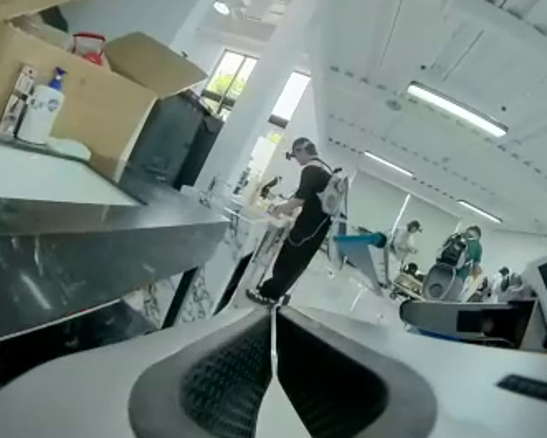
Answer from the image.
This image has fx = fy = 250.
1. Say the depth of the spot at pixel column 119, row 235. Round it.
37 cm
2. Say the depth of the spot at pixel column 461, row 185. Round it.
431 cm
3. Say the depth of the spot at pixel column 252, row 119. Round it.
183 cm
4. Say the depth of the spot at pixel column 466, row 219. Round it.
451 cm
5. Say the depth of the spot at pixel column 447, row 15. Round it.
129 cm
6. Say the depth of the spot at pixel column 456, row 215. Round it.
455 cm
